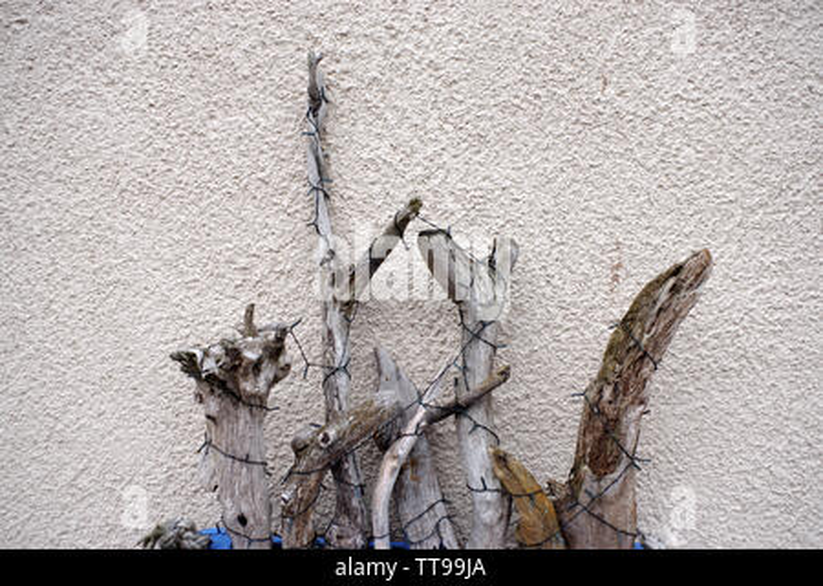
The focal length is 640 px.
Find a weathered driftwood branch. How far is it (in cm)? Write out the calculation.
Location: (342, 310)
Edges: (320, 57), (353, 548)
Apparent size = √((353 - 320)² + (548 - 57)²) = 492 px
Physical size ≈ 93.1 cm
Distance = focal length × physical size / apparent size = 640 × 93.1 / 492 = 121.1 cm
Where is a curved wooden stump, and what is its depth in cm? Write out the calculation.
Location: (624, 412)
Edges: (577, 548), (679, 262)
Apparent size = √((679 - 577)² + (548 - 262)²) = 304 px
Physical size ≈ 51.5 cm
Distance = focal length × physical size / apparent size = 640 × 51.5 / 304 = 108.4 cm
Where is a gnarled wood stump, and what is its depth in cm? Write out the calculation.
Location: (238, 423)
Edges: (240, 548), (249, 306)
Apparent size = √((249 - 240)² + (548 - 306)²) = 242 px
Physical size ≈ 41.9 cm
Distance = focal length × physical size / apparent size = 640 × 41.9 / 242 = 110.8 cm
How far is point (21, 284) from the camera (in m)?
1.36
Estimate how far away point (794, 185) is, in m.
1.26
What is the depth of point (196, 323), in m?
1.34
